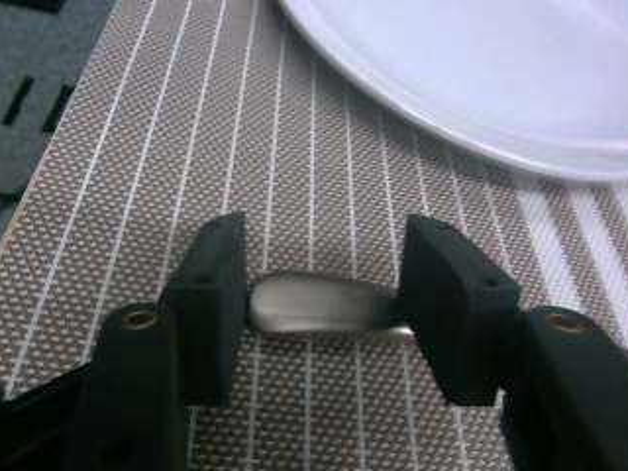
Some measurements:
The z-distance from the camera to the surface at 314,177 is 5.4 inches.
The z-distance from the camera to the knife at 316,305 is 4.4 inches.
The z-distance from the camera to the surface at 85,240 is 4.2 inches.
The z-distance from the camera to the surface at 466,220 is 5.7 inches.
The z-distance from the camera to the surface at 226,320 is 2.9 inches.
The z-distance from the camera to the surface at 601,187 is 6.9 inches.
